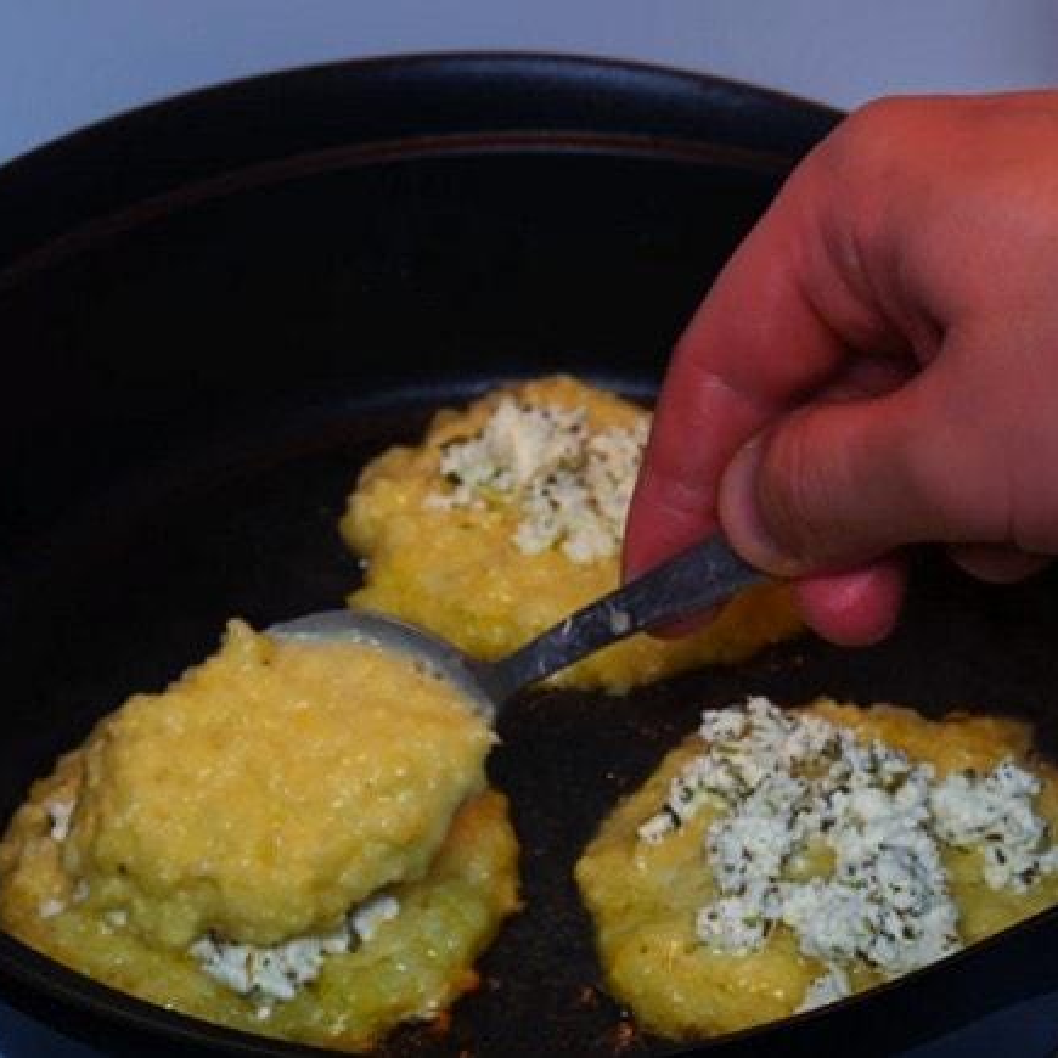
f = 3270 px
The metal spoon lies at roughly 637 mm from the camera.
